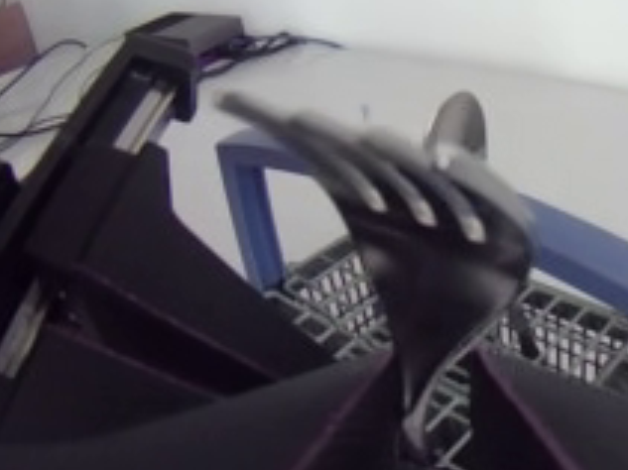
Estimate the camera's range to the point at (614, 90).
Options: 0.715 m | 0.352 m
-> 0.715 m
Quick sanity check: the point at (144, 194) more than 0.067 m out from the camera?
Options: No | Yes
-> Yes
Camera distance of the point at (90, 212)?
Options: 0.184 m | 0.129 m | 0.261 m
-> 0.129 m
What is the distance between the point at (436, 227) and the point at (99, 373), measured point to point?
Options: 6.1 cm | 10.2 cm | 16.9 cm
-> 6.1 cm
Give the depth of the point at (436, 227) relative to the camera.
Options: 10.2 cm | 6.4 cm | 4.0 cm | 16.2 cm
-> 10.2 cm
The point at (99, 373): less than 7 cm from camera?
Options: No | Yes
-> No
